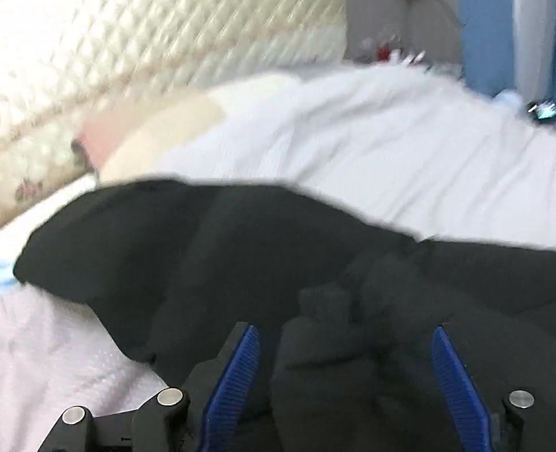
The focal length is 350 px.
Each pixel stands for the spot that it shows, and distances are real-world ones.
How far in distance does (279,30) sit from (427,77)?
415 mm

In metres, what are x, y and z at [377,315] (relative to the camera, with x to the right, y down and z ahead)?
(0.056, 0.052, 0.191)

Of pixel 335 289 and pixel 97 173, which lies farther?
pixel 97 173

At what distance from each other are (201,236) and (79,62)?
2.008 ft

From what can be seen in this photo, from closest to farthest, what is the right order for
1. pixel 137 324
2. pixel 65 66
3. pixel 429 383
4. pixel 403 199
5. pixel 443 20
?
1. pixel 429 383
2. pixel 137 324
3. pixel 403 199
4. pixel 65 66
5. pixel 443 20

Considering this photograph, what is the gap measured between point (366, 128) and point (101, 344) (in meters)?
0.482

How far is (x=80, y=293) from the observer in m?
0.239

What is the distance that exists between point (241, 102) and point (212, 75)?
281mm

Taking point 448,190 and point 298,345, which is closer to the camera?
point 298,345

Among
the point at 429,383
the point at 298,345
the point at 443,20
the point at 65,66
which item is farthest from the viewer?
the point at 443,20

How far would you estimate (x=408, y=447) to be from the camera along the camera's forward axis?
133 mm

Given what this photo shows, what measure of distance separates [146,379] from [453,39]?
1.375 m

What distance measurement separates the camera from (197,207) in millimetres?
295

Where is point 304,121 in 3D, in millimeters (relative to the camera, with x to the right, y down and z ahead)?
(36, -155, 508)

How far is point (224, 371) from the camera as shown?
89 millimetres

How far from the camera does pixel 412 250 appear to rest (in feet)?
0.913

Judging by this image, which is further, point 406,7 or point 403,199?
point 406,7

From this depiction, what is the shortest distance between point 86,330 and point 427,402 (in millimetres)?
304

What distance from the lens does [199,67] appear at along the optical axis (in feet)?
2.516

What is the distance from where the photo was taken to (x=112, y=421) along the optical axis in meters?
0.071

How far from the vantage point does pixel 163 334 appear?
233mm

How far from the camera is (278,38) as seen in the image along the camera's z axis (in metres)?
0.852

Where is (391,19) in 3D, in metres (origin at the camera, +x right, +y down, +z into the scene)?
(0.390, -0.788, 1.103)
